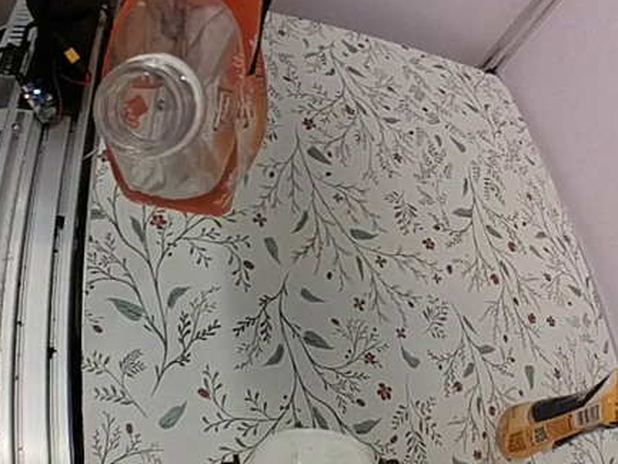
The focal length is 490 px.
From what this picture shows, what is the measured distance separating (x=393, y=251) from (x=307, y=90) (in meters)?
0.247

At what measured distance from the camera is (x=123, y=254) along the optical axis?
41.9 centimetres

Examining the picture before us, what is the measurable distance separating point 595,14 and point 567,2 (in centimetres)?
7.5

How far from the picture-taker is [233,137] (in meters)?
0.181

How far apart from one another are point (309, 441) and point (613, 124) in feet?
2.590

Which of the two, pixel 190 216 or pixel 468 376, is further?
pixel 468 376

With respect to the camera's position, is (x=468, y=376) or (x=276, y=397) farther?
(x=468, y=376)

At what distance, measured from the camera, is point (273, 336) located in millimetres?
438

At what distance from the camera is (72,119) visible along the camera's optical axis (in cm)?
47.0

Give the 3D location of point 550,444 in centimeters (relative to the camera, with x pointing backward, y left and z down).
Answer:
(-40.0, -23.4, 20.5)

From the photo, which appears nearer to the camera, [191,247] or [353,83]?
[191,247]

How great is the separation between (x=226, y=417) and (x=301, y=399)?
72 mm

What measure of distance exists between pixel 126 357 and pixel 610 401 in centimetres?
41.0

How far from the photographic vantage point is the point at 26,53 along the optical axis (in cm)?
47.9

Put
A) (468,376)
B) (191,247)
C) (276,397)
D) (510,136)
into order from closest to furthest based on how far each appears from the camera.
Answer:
(276,397) → (191,247) → (468,376) → (510,136)

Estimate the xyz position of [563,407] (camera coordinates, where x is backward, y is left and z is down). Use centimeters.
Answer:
(-39.5, -23.9, 16.5)

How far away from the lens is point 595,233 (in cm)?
70.3

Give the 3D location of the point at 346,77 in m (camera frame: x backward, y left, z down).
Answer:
(-0.677, -0.054, -0.222)

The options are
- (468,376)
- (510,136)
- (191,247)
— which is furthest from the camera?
(510,136)

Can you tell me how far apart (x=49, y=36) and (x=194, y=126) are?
1.335 ft

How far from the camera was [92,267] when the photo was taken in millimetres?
401

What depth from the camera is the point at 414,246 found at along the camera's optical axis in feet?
1.843

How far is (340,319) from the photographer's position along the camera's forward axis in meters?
0.474
